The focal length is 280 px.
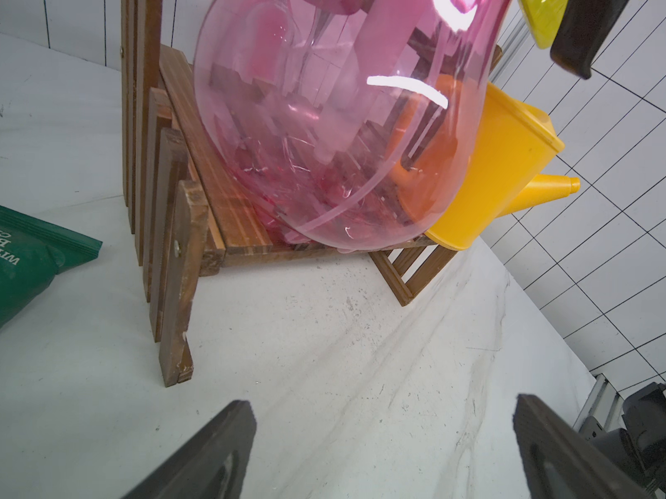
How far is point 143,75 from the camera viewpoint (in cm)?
16.7

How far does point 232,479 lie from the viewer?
89mm

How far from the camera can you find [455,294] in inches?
19.25

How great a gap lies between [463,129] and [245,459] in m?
0.159

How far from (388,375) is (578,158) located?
0.649 metres

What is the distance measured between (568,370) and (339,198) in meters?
0.648

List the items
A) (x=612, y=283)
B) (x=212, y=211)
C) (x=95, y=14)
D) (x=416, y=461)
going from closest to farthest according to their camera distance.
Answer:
(x=212, y=211)
(x=416, y=461)
(x=95, y=14)
(x=612, y=283)

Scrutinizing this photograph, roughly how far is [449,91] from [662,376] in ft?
2.555

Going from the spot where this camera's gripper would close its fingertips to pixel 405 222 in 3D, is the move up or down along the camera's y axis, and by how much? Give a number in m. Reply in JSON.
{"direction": "up", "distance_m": 0.064}

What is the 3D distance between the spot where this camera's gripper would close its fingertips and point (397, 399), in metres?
0.238

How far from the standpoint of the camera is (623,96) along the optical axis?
1.672 ft

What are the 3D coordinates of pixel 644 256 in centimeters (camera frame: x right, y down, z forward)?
(64.1, 1.3, 49.6)

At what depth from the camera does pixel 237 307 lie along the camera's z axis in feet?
0.947

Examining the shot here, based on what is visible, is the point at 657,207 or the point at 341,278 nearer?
the point at 341,278

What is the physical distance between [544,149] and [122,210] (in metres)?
0.381

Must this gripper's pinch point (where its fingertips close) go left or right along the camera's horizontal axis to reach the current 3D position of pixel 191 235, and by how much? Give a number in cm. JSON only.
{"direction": "left", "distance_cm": 7.7}

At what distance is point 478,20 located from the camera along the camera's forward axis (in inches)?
4.56

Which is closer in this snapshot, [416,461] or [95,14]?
[416,461]

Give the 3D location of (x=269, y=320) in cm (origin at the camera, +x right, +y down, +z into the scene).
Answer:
(-6.2, 6.7, 29.4)

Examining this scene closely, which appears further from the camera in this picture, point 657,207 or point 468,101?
point 657,207

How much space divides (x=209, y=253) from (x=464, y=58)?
0.154 meters

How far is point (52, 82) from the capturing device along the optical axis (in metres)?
0.370

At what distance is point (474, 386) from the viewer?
364mm

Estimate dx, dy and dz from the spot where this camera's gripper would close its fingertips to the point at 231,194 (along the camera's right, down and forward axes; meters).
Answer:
(-0.073, -0.082, 0.086)

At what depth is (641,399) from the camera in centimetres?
30.9

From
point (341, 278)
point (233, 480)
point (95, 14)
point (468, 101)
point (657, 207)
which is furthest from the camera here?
point (657, 207)

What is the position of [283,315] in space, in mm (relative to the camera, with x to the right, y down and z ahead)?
(-49, 65, 305)
